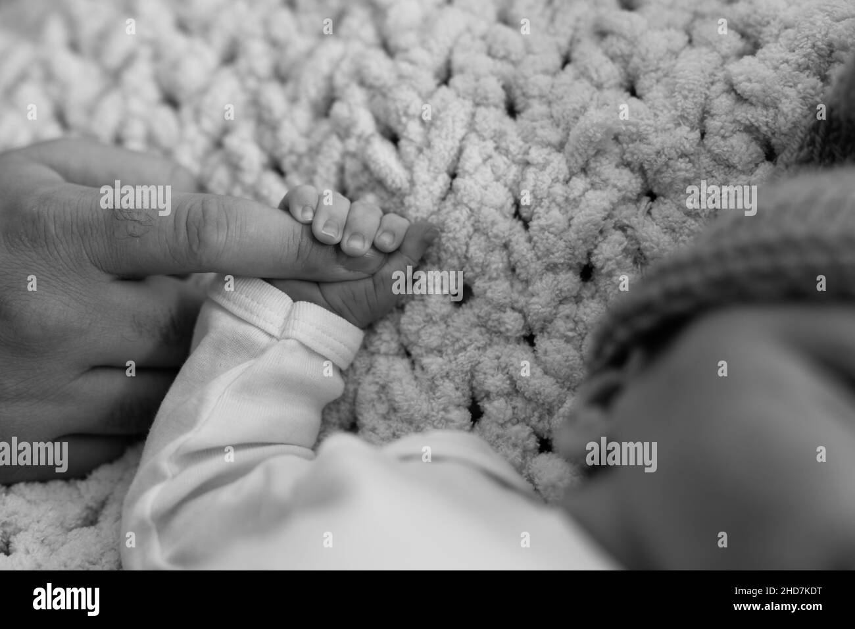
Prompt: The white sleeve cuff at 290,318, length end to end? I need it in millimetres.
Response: 41 mm

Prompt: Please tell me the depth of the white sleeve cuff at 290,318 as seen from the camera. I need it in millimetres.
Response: 299 mm

